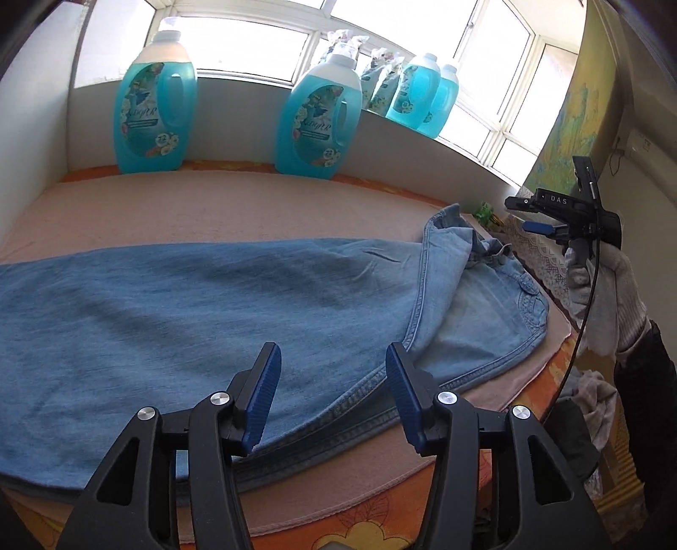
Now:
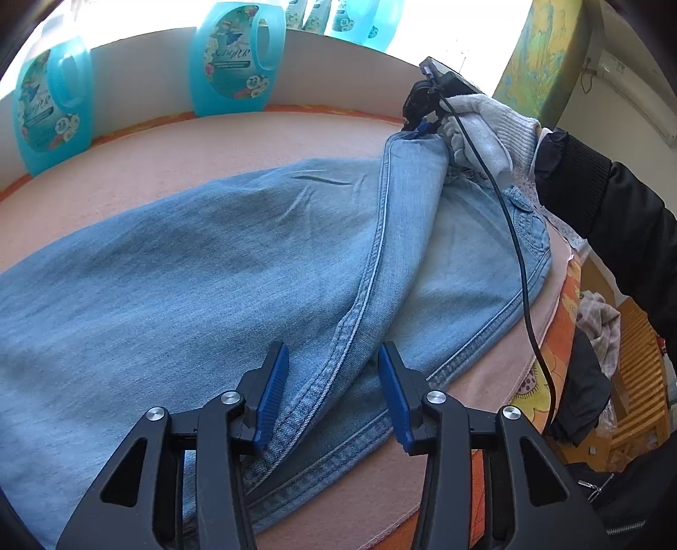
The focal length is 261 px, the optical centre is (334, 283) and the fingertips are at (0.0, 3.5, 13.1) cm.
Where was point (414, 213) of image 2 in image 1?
[442, 289]
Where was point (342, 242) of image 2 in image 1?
[391, 301]
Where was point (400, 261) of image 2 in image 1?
[431, 321]
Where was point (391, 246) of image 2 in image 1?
[427, 311]
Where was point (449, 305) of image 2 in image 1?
[453, 351]
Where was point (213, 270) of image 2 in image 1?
[310, 301]
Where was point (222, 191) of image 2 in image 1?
[320, 251]
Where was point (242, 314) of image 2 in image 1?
[331, 329]
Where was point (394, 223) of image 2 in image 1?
[429, 295]
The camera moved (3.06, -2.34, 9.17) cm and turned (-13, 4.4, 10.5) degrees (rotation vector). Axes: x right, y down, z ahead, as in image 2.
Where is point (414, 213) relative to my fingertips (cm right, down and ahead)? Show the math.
Match in image 1: (442, 289)
Lens distortion: small
Corrected for the turn = (442, 289) rotated by (13, -4.4, -10.5) degrees = (416, 212)
Parallax in x = 416 − 414 = 2 px, too small to triangulate
Depth by eye ≈ 20.0 cm
Right of the camera ≈ 6.5 cm
Down from the camera ≈ -5.6 cm
Offset = (right, down, depth) − fingertips = (6.5, -5.6, 20.0) − (0.0, 3.5, 13.1) = (6.5, -9.1, 6.9) cm
Would the fingertips close on that exact spot? no
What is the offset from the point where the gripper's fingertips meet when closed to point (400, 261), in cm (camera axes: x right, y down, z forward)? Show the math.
Match in image 1: (431, 321)
Lens distortion: too large to triangulate
Depth by eye ≈ 16.3 cm
Right of the camera = (x − centre x) × depth / focal length = (400 − 334) × 16.3 / 261 = 4.1 cm
Down from the camera = (y − centre y) × depth / focal length = (261 − 283) × 16.3 / 261 = -1.4 cm
Offset = (right, down, depth) − fingertips = (4.1, -1.4, 16.3) − (0.0, 3.5, 13.1) = (4.1, -4.9, 3.2) cm
Would the fingertips close on that exact spot? no
